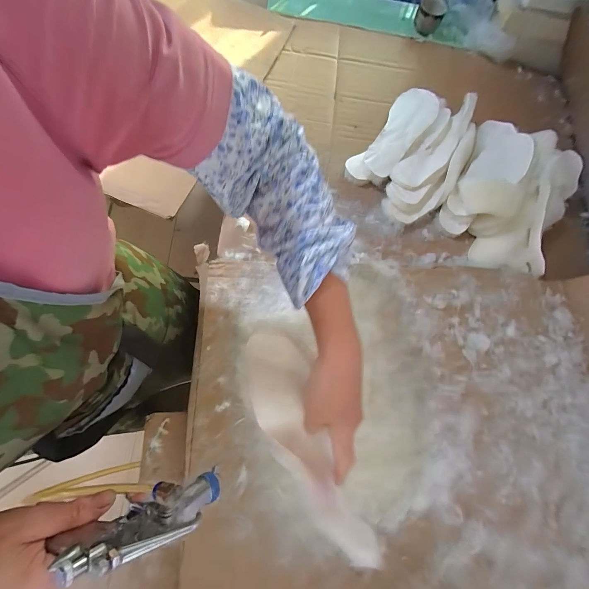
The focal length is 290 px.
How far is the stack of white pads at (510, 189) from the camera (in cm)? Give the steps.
Edges: (542, 130), (489, 267)
Physical size ≈ 28.0 cm
Size in pixels = √((542 - 489)² + (267 - 130)²) = 147 px
Depth = focal length · physical size / size in pixels = 290 · 28.0 / 147 = 55.2 cm
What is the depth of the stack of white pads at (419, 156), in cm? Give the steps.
Edges: (476, 93), (382, 209)
Physical size ≈ 28.7 cm
Size in pixels = √((476 - 382)² + (209 - 93)²) = 149 px
Depth = focal length · physical size / size in pixels = 290 · 28.7 / 149 = 55.9 cm
